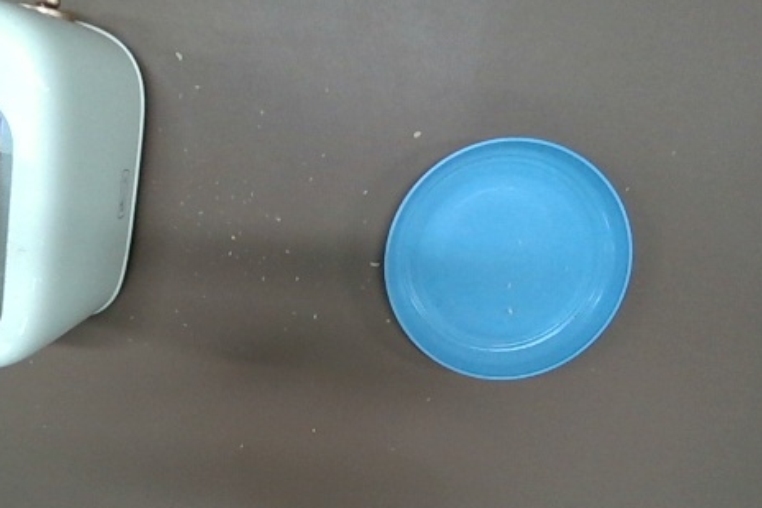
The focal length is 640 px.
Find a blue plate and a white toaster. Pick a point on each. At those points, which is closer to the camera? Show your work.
Blue plate: at (509, 240), depth: about 52.4 cm
White toaster: at (20, 73), depth: about 34.7 cm
Compare the depths: 34.7 < 52.4
Answer: white toaster
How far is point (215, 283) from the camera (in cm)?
54.1
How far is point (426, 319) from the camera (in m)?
0.54
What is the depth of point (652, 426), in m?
0.57
